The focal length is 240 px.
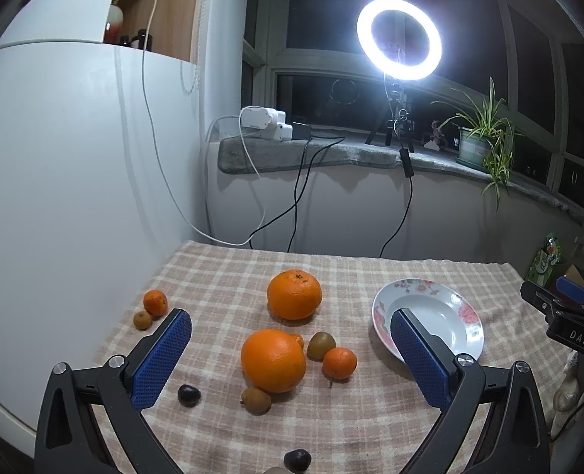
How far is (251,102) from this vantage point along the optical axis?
108.2 centimetres

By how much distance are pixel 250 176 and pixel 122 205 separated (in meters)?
0.329

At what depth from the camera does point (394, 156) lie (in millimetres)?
498

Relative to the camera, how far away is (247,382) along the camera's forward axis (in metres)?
0.225

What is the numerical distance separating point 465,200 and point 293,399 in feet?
2.090

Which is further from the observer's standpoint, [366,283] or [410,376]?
[366,283]

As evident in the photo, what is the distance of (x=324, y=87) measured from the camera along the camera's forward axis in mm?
1098

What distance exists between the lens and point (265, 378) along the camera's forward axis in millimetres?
193

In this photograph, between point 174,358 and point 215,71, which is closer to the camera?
point 174,358

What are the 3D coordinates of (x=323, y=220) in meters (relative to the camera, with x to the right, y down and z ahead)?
(0.081, -0.041, 0.603)

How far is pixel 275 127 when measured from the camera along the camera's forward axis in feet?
1.674

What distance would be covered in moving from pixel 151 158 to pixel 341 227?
1.539 feet

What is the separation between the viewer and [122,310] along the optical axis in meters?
0.287

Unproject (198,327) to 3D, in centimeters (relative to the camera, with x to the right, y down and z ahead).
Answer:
(-12.8, 12.4, 29.1)

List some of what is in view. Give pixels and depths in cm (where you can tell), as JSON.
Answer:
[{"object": "white cabinet", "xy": [65, 177]}, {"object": "small mandarin", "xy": [338, 363], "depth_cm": 22.2}, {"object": "dark fruit", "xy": [188, 395], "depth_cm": 18.6}]

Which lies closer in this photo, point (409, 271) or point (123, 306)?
point (123, 306)

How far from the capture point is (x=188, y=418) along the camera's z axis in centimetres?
17.4

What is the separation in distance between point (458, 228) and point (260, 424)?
2.224ft
